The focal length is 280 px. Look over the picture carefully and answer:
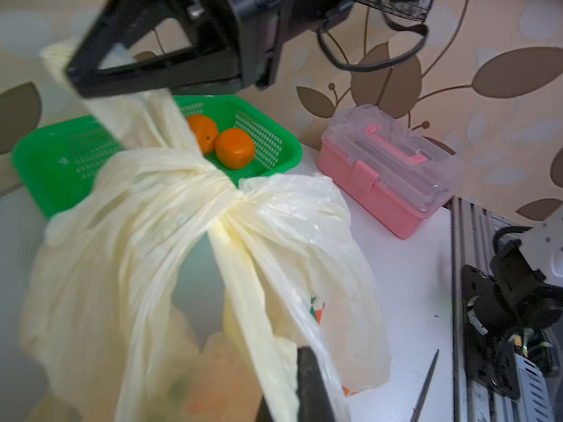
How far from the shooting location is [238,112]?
592 mm

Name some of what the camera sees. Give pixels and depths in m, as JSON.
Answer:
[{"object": "loose knot", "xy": [227, 202], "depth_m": 0.112}]

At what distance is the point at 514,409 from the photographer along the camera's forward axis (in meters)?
0.352

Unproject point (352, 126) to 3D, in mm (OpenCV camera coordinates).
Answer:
(142, -159, 542)

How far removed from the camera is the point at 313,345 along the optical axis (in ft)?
0.308

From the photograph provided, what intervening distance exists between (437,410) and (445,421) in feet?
0.040

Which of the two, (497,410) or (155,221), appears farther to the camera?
(497,410)

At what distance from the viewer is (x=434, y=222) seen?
1.891 feet

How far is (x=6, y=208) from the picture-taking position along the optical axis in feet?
1.430

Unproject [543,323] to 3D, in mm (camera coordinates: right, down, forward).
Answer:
(342, 137, 346)

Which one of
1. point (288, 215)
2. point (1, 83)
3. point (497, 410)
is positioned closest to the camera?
point (288, 215)

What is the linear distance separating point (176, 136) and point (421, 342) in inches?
16.51

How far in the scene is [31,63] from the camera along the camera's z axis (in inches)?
17.33

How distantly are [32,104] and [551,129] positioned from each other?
0.917 meters

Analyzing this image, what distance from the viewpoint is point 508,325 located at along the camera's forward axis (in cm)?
38.1

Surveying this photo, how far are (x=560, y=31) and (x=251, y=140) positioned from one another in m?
0.557

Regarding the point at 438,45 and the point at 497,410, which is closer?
the point at 497,410

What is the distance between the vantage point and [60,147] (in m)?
0.435
